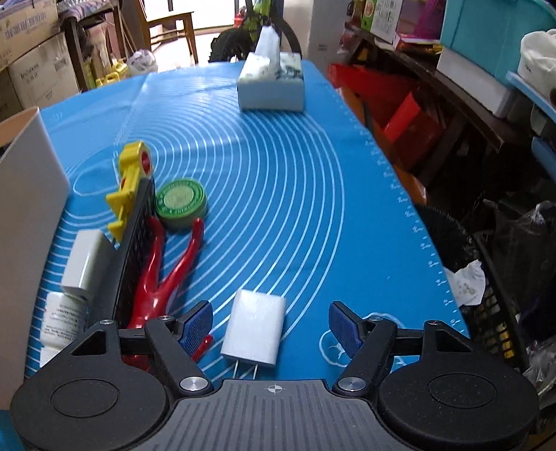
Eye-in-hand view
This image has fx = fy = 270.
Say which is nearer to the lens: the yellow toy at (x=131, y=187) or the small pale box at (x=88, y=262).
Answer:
The small pale box
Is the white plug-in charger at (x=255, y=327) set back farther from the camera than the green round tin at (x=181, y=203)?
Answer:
No
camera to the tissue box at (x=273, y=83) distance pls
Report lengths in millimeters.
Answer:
321 millimetres
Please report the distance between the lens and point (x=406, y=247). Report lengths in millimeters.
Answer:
227 millimetres
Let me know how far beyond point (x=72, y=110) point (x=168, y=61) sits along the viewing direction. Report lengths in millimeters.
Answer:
1337 millimetres
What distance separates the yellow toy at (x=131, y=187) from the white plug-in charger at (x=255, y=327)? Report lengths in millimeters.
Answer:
165 millimetres
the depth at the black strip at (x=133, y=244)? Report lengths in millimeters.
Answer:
173 millimetres
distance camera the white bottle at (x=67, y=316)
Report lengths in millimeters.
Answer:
142 millimetres
